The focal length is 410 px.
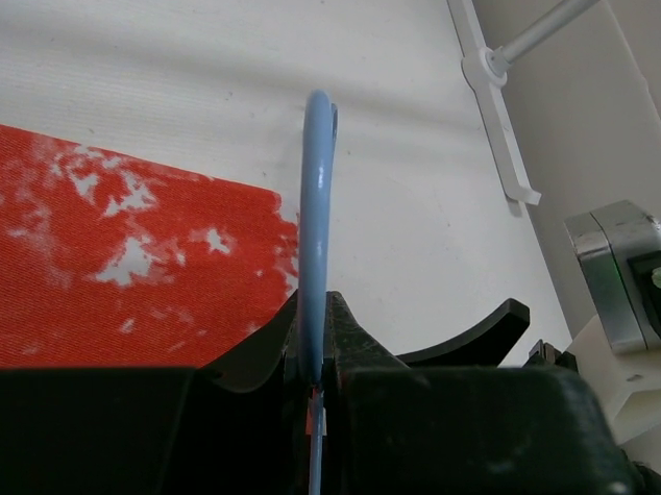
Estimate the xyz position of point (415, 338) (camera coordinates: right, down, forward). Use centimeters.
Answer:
(6.5, 6.9, 31.0)

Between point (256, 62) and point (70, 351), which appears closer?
point (70, 351)

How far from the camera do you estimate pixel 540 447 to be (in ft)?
0.096

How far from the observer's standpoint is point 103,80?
22.2 cm

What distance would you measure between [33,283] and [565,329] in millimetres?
508

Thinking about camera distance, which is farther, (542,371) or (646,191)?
(646,191)

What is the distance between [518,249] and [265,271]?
1.185 ft

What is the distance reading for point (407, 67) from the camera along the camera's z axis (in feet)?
1.397

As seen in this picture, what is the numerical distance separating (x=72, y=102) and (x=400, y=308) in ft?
0.801

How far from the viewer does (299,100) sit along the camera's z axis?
31.2 centimetres

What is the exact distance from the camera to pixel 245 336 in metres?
0.179

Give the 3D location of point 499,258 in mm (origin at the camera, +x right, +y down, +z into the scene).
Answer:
(177, 12, 425)

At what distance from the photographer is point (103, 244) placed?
161 mm

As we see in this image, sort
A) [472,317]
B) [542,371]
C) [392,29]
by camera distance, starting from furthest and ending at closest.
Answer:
1. [392,29]
2. [472,317]
3. [542,371]

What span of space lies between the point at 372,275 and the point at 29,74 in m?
0.232

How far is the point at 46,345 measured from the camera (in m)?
0.143

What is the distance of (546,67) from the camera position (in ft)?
1.733
